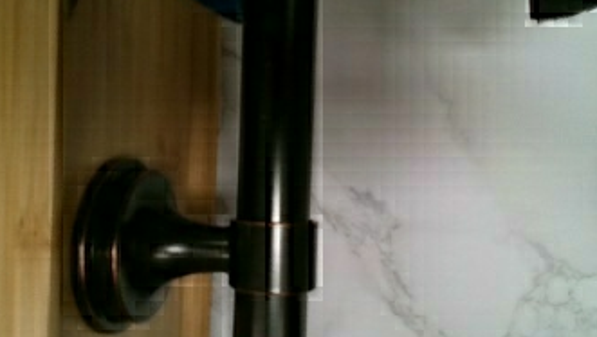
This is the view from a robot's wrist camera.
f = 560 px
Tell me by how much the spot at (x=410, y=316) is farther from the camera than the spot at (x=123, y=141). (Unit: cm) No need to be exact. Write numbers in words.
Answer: seven centimetres
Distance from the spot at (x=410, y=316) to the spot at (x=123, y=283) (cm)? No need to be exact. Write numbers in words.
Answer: thirteen centimetres
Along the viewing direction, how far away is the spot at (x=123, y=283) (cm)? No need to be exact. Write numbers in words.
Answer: fourteen centimetres
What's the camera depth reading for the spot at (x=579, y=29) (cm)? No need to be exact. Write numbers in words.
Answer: twenty-two centimetres
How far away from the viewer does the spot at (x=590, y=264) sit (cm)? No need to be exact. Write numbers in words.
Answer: twenty-two centimetres
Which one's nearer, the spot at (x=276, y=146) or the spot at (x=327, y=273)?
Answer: the spot at (x=276, y=146)
